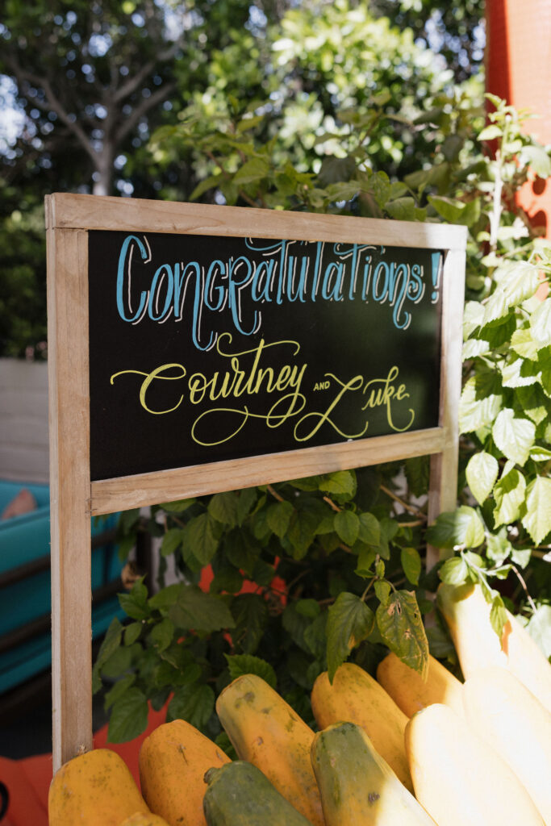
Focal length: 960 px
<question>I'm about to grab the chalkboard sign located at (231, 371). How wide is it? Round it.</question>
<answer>0.6 meters</answer>
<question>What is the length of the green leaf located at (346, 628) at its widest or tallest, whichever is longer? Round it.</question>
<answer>0.1 meters</answer>
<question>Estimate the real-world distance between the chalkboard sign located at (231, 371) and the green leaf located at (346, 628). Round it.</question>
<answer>0.4 meters</answer>
